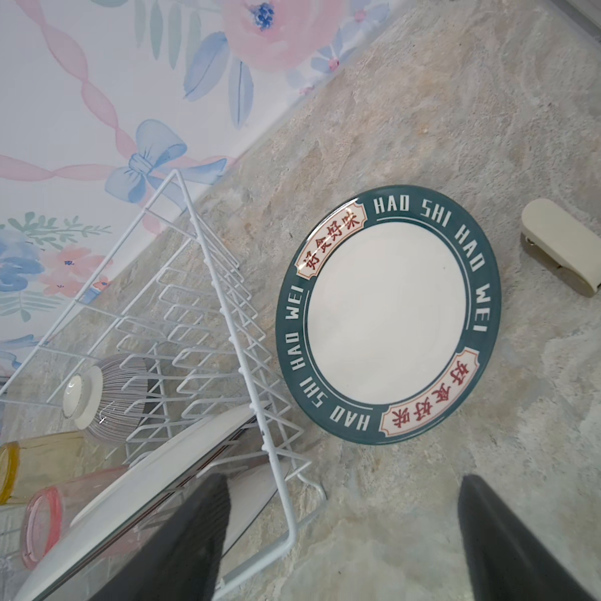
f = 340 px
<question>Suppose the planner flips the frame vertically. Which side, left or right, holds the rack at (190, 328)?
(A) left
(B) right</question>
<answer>A</answer>
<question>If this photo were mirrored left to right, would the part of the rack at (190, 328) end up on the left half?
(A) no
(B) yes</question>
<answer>A</answer>
